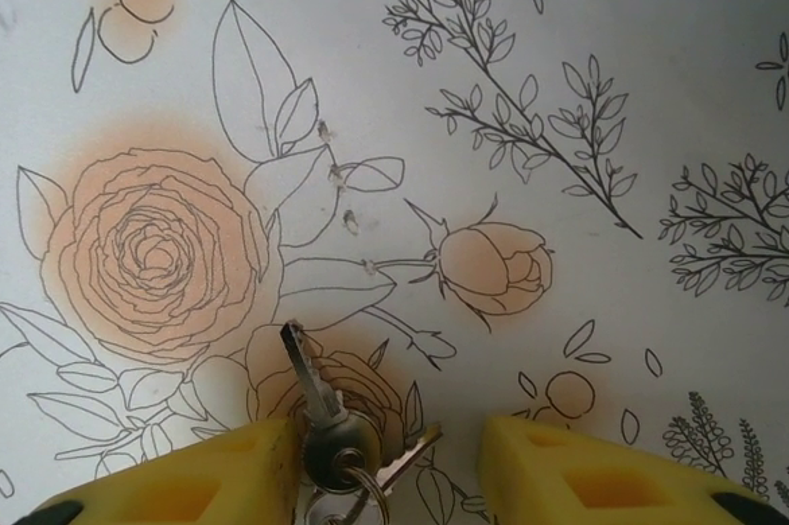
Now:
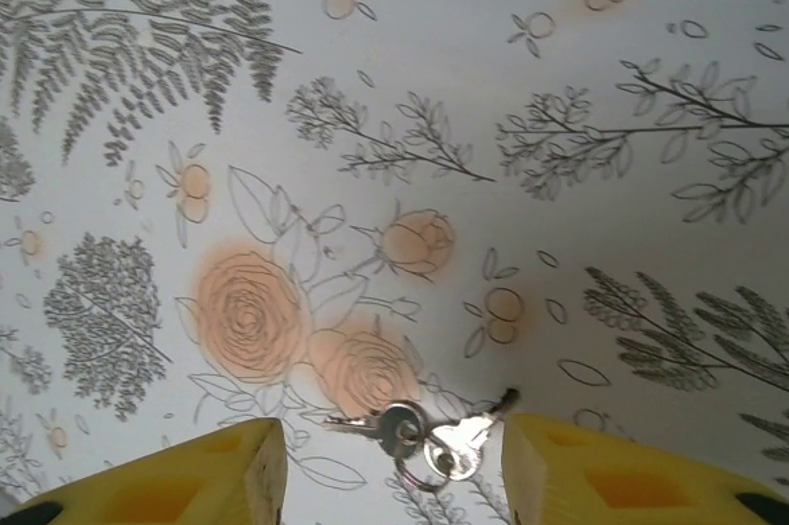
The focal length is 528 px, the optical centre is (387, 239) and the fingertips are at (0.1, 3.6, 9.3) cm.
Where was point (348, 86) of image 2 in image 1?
out of view
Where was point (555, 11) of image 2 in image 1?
out of view
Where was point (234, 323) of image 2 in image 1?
[129, 256]
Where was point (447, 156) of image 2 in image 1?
[597, 174]
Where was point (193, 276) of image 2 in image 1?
[74, 147]
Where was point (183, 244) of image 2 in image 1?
[76, 84]
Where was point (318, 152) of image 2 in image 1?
[405, 63]
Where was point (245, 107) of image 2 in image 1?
out of view
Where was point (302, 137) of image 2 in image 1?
[388, 25]
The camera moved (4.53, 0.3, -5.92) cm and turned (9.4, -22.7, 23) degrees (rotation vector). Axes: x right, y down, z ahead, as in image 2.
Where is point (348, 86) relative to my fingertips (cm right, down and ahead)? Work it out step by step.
In image 1: out of view, so can't triangulate
Depth by eye ≈ 13.7 cm
Right of the camera = (x - centre x) × depth / focal length = (348 - 387) × 13.7 / 528 = -1.0 cm
Down from the camera = (y - centre y) × depth / focal length = (86 - 239) × 13.7 / 528 = -4.0 cm
Offset = (right, down, depth) - fingertips = (-1.0, -4.0, 13.7) - (0.1, 3.6, 9.3) = (-1.1, -7.6, 4.4) cm
Between the fingers? no
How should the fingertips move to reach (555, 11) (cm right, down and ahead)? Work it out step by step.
In image 1: out of view, so can't triangulate
Depth by eye ≈ 11.6 cm
Right of the camera = (x - centre x) × depth / focal length = (555 - 387) × 11.6 / 528 = 3.7 cm
Down from the camera = (y - centre y) × depth / focal length = (11 - 239) × 11.6 / 528 = -5.0 cm
Offset = (right, down, depth) - fingertips = (3.7, -5.0, 11.6) - (0.1, 3.6, 9.3) = (3.6, -8.6, 2.3) cm
Between the fingers? no
